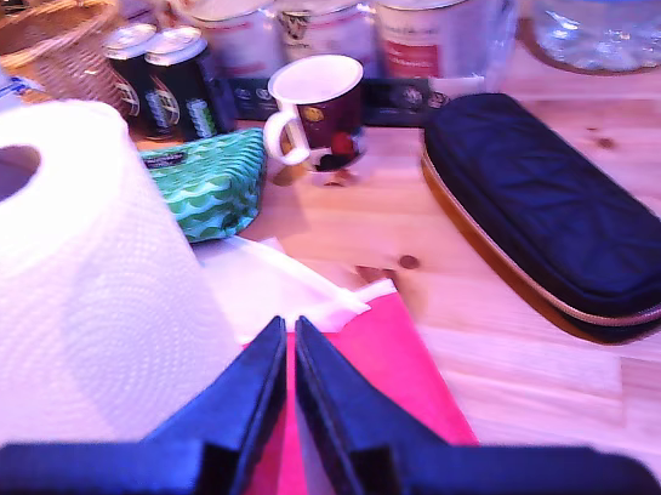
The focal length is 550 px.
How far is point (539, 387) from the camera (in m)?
0.313
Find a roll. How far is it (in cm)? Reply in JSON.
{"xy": [43, 277], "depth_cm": 16.6}
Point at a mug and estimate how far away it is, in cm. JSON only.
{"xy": [315, 107], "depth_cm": 46.2}
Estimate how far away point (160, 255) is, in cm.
20.4
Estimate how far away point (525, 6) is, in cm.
63.3
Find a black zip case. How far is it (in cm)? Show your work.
Position in the image: (540, 208)
Edge pixels: (500, 275), (591, 164)
Size in the image = √((591 - 500)² + (275 - 164)²) = 144 px
Physical size ≈ 9.5 cm
Distance = focal length × physical size / size in the image = 550 × 9.5 / 144 = 36.3 cm
